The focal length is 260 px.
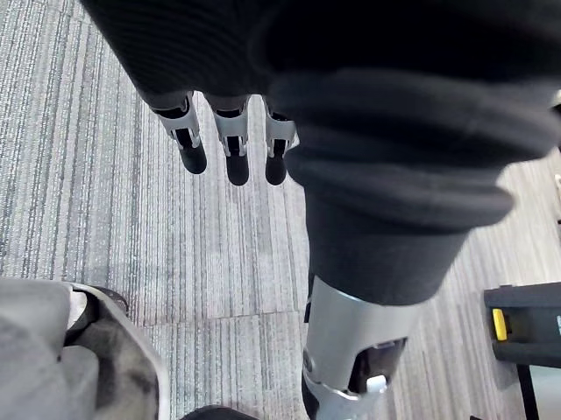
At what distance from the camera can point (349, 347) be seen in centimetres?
7.0

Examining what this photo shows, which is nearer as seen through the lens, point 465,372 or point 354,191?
point 354,191

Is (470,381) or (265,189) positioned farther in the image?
(470,381)

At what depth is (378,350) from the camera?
2.69 inches

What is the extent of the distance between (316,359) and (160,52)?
0.09m

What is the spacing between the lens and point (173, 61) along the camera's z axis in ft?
0.23

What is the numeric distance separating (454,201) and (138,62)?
87 mm

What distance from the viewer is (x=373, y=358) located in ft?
0.23

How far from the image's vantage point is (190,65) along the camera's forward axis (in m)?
0.07

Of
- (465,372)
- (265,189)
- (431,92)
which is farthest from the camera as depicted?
(465,372)

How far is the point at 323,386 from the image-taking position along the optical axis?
0.08 metres

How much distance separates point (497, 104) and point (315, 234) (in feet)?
0.15

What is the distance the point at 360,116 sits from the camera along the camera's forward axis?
0.166ft

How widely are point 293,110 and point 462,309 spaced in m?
1.00

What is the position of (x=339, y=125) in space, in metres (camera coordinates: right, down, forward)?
(0.011, -0.019, 0.054)

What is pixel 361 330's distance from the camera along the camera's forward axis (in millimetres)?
67

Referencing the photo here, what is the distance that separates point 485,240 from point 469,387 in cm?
55.9

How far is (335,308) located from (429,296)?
0.02 metres

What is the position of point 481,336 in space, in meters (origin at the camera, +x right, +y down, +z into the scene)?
(0.636, 0.388, 0.871)

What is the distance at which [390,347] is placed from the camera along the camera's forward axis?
0.07 metres

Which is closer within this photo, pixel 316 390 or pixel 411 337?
pixel 316 390

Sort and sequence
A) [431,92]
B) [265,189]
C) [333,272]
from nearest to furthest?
[431,92]
[333,272]
[265,189]

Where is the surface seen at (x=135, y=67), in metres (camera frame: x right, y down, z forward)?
(-0.044, -0.043, 0.076)
